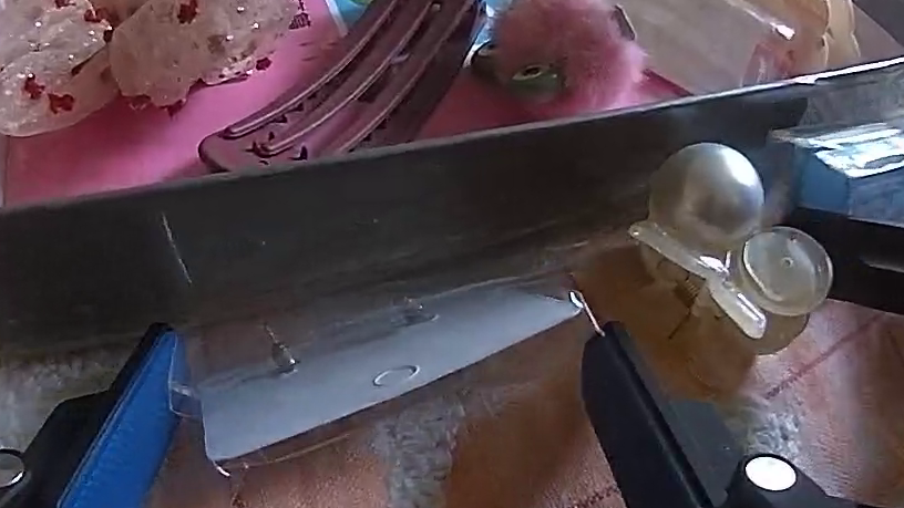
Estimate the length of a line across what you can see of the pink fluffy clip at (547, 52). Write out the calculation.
Physical size ≈ 3.4 cm
Edge pixels: (492, 69), (625, 30)
Apparent size = √((625 - 492)² + (69 - 30)²) = 139 px
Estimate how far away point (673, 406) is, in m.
0.086
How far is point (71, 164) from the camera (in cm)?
14.3
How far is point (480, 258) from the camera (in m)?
0.138
